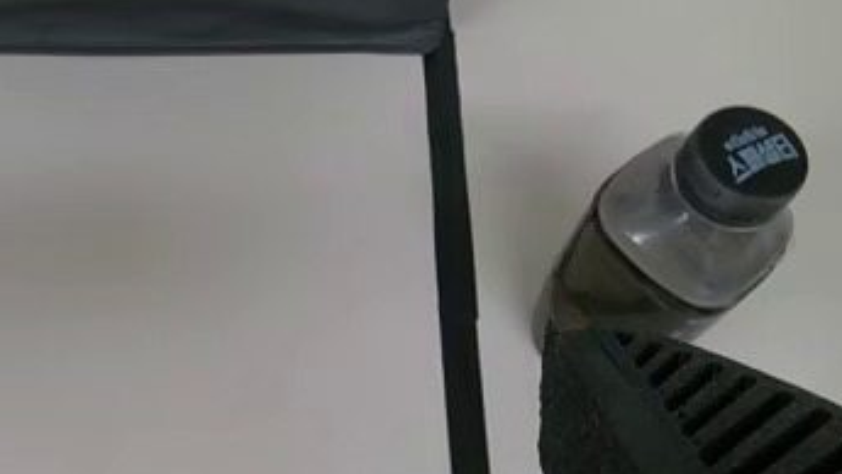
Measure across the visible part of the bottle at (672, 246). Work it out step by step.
Physical size ≈ 6.6 cm
Endpoints: (607, 181), (733, 307)
Size in pixels = √((733 − 607)² + (307 − 181)²) = 178 px
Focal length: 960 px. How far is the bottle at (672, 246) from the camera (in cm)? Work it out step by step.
Distance from the camera = focal length × physical size / size in pixels = 960 × 6.6 / 178 = 35.6 cm
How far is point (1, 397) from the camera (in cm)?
44.5
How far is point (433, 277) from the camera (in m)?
0.48
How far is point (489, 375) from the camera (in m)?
0.46
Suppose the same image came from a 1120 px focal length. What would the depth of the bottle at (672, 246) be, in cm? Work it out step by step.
Distance from the camera = focal length × physical size / size in pixels = 1120 × 6.6 / 178 = 41.5 cm
